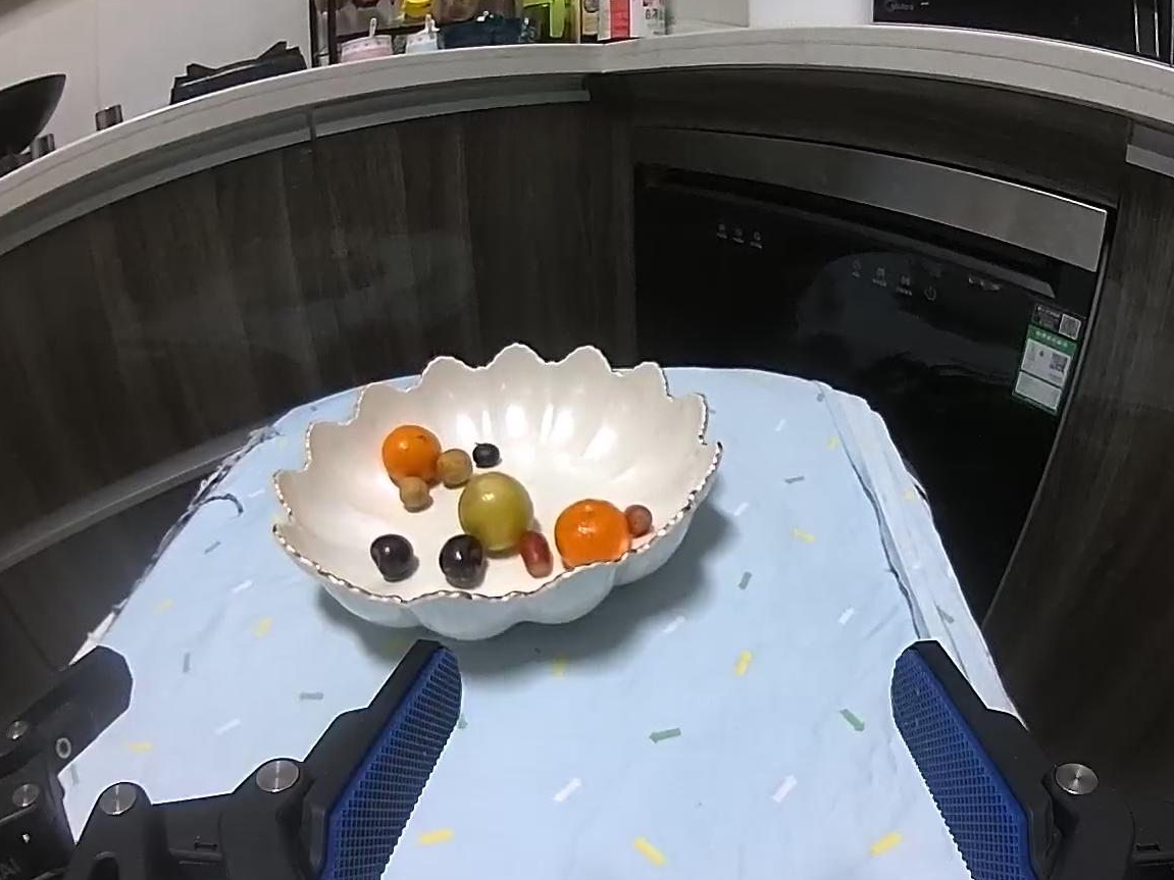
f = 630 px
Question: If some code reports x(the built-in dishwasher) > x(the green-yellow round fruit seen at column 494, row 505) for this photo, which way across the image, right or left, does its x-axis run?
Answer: right

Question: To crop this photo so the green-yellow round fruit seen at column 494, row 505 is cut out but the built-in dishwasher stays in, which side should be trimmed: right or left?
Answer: left

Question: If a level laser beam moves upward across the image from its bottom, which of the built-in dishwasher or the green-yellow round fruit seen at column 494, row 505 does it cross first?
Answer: the green-yellow round fruit

